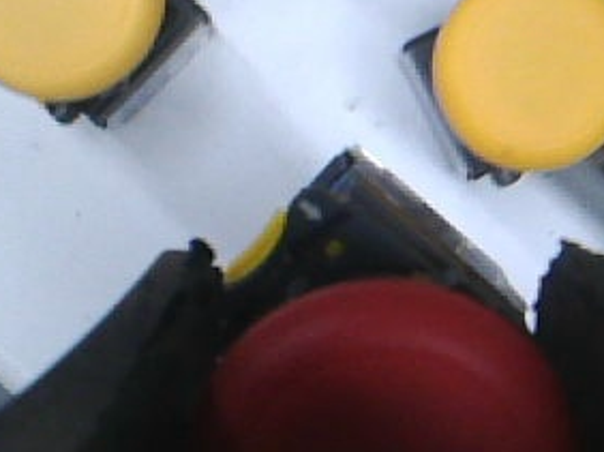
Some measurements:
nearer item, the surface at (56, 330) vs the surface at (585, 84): surface at (585, 84)
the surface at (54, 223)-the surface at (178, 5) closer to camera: surface at (178, 5)
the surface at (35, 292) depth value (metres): 0.272
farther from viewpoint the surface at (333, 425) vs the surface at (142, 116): surface at (142, 116)
